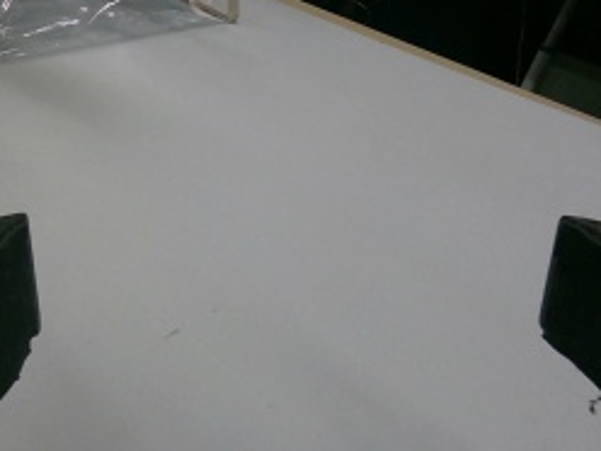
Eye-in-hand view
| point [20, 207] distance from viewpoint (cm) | 21 |
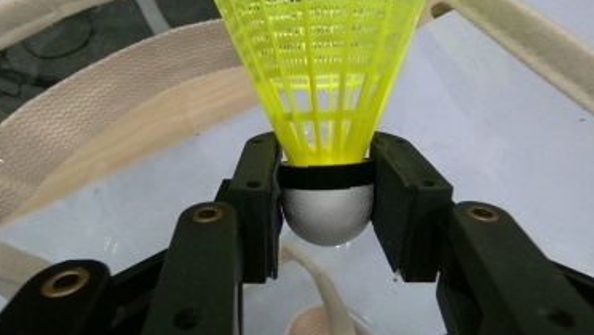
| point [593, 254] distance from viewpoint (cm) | 26 |
